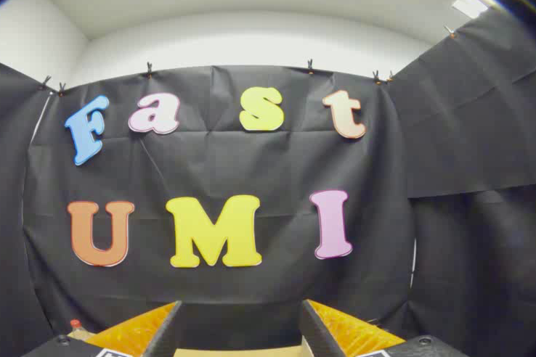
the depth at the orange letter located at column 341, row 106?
103.1 cm

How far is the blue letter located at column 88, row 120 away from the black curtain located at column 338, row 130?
123.6 cm

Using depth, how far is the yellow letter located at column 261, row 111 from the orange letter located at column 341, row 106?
41.9 cm

